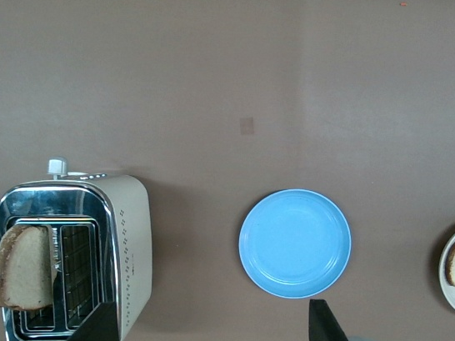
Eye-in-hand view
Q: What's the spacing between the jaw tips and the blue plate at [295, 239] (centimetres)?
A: about 43.9 cm
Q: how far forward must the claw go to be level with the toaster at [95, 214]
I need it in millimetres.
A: about 240 mm
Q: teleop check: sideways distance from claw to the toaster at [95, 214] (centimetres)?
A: left 16.7 cm
